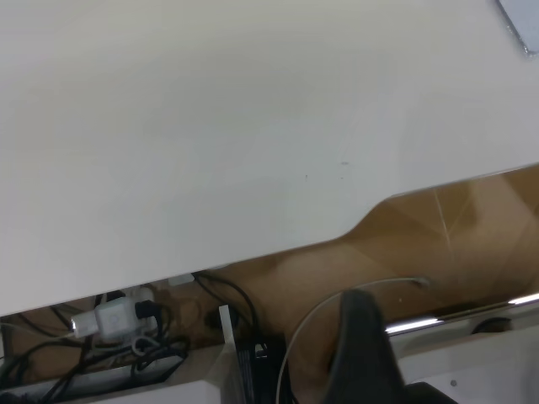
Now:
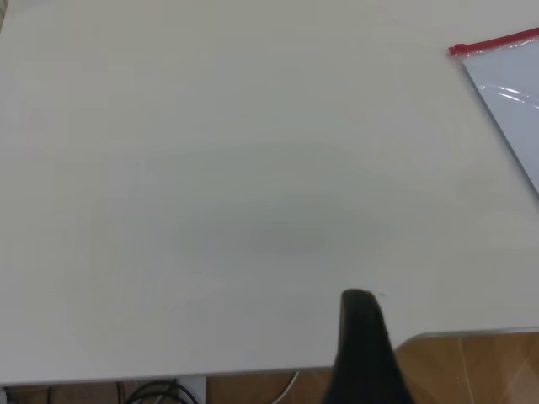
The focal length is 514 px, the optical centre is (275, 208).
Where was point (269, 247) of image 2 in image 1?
[215, 130]
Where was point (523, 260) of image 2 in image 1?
[491, 99]
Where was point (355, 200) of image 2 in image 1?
[304, 58]
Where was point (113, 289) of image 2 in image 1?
[51, 207]
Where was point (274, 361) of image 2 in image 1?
[241, 252]
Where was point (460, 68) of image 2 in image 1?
out of view
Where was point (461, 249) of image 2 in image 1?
[426, 97]
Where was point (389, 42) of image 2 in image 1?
out of view
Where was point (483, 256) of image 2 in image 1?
[449, 101]
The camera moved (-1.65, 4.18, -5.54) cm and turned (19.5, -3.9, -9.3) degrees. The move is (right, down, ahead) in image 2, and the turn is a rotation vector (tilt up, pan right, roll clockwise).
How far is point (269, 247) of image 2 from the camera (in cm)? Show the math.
Same point in image 1: (215, 130)
Lens distortion: small
Corrected for the turn = (215, 130) rotated by (-19.5, 3.9, 9.3) degrees = (249, 300)
Shift in y = 300 - 247 = 53 px
Pixels from centre = 300 - 208 = 92 px
Depth = (focal length * move down - pixels from centre * move ahead) / shift = (514 * 4.18 - 92 * (-5.54)) / 53 = (2148.52 - (-509.68)) / 53 = 2658.2 / 53 = 50.2 cm
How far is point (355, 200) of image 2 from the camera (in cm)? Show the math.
Same point in image 1: (304, 58)
Lens distortion: small
Corrected for the turn = (304, 58) rotated by (-19.5, 3.9, 9.3) degrees = (347, 245)
Shift in y = 245 - 200 = 45 px
Pixels from centre = 245 - 208 = 37 px
Depth = (focal length * move down - pixels from centre * move ahead) / shift = (514 * 4.18 - 37 * (-5.54)) / 45 = (2148.52 - (-204.98)) / 45 = 2353.5 / 45 = 52.3 cm
